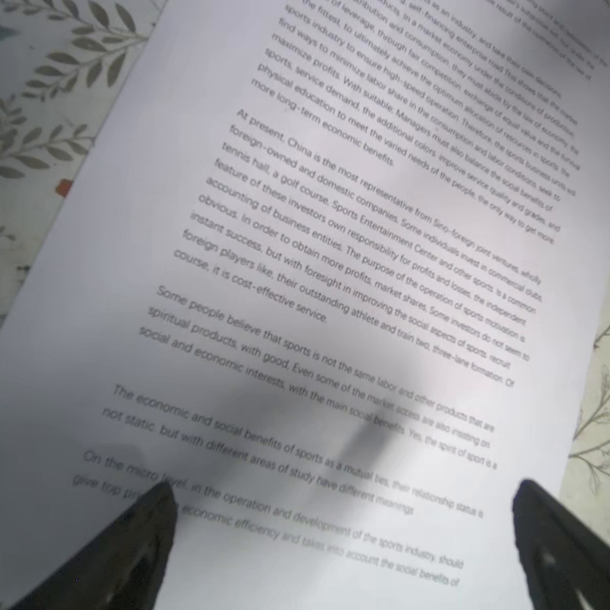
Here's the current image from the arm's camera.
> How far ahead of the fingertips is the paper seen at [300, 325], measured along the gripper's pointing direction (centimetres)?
4.5
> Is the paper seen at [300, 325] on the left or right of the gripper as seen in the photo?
left
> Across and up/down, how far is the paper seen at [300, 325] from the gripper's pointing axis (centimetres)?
left by 1.4 / up by 2.7
